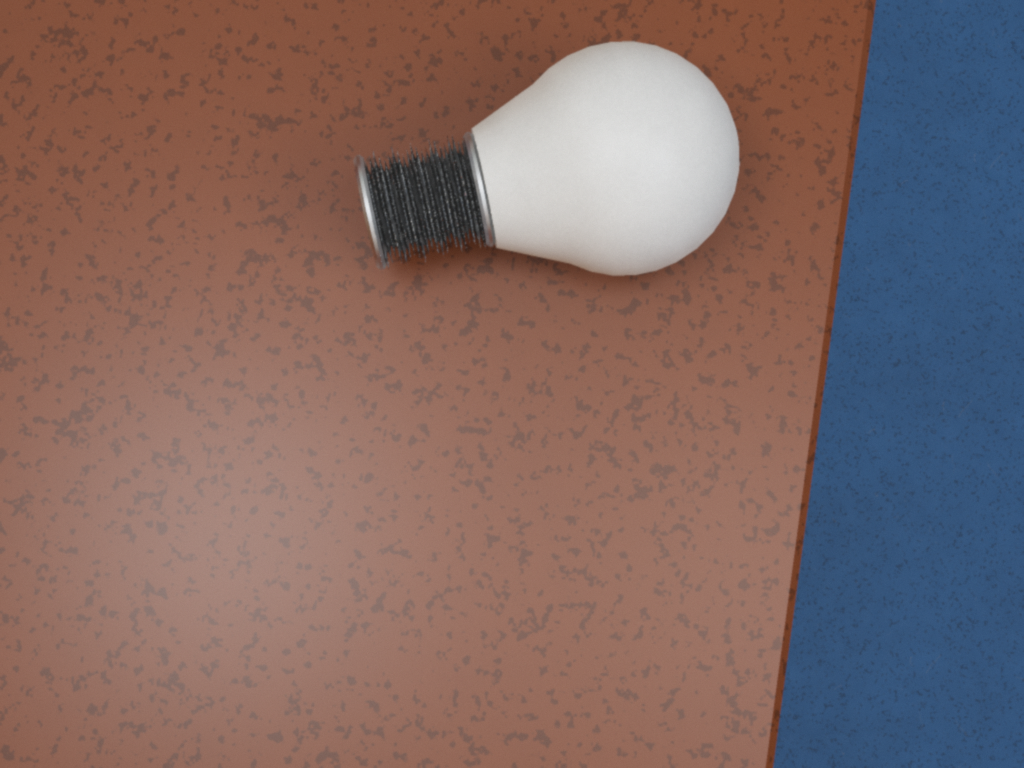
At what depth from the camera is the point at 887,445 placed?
1253mm

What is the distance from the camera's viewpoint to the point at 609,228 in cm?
37.7

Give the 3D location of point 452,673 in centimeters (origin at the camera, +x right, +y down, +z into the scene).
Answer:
(-1.3, 6.4, 40.8)

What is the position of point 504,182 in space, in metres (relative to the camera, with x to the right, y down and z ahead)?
(-0.002, -0.042, 0.380)

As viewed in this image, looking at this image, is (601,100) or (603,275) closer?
(601,100)

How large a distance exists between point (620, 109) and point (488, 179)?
3.1 cm

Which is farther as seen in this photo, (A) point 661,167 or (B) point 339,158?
(B) point 339,158

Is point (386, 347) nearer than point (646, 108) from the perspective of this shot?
No

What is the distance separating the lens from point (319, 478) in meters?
0.412

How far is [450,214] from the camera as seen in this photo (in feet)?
1.257

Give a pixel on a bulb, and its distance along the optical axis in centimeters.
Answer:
(573, 169), 37.4 centimeters

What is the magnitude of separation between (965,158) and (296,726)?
3.179ft

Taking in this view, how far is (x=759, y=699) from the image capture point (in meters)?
0.408

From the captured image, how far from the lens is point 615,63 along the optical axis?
37.8 cm

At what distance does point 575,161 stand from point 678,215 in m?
0.024

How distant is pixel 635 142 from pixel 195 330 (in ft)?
0.369

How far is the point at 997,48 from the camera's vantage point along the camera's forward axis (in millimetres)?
1283

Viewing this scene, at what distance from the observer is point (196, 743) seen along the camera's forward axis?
0.406m
